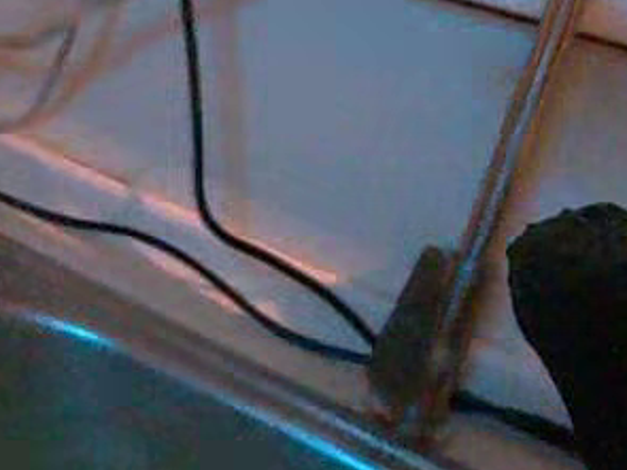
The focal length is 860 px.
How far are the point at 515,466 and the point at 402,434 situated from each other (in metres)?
0.06

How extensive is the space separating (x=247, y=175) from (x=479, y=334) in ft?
0.48

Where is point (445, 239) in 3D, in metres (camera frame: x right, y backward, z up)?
(0.064, -0.447, -0.001)

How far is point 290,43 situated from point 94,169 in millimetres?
152

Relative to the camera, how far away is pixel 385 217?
455 mm

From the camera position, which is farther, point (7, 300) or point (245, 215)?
point (245, 215)

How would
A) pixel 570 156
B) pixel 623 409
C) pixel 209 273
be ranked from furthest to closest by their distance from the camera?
pixel 209 273 → pixel 570 156 → pixel 623 409

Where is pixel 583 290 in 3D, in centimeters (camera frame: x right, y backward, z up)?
(2.8, -9.6, -0.6)

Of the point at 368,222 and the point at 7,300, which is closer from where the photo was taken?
the point at 7,300

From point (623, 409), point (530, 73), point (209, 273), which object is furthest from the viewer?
point (209, 273)

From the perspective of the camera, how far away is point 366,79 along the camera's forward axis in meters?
0.44

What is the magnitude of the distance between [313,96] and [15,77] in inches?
7.99

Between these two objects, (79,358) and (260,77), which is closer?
(79,358)

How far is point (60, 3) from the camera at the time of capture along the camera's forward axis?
1.628ft

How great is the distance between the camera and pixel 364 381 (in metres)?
0.45

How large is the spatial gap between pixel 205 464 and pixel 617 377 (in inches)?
12.95

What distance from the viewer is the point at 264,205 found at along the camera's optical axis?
1.572 feet

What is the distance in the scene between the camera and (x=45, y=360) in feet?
1.33

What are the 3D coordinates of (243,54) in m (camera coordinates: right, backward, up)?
(-0.039, -0.461, 0.099)

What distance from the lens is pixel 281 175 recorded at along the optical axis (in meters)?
0.47

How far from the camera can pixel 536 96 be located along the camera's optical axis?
1.210 ft

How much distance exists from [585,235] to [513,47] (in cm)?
33.5

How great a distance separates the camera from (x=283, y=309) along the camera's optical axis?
469 mm
